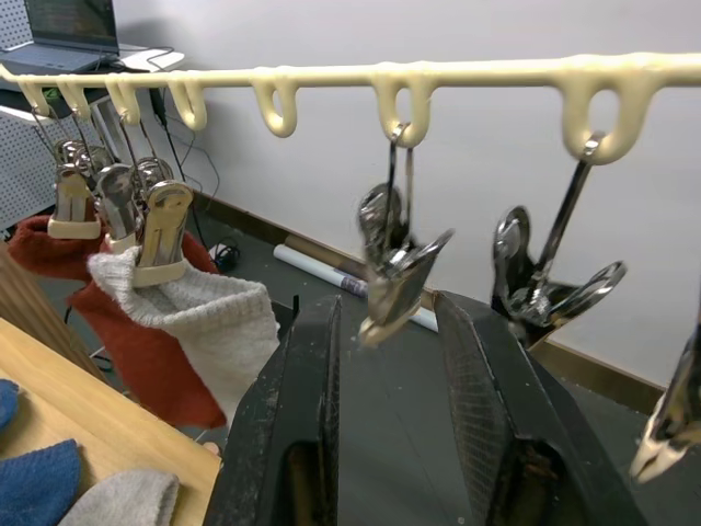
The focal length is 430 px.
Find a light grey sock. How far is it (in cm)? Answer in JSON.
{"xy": [137, 498], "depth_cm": 28.5}
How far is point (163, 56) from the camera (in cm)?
102.9
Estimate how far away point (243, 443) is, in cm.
6.2
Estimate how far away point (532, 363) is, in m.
0.071
